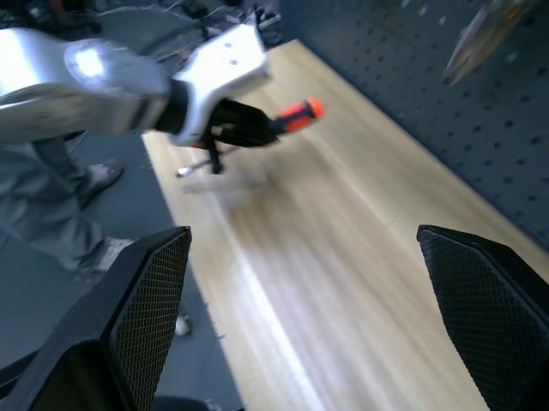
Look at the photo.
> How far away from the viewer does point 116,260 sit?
7.5 cm
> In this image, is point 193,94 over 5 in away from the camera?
yes
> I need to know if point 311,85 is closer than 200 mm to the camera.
no
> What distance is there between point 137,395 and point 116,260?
2.8 cm
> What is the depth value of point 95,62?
22.6 cm
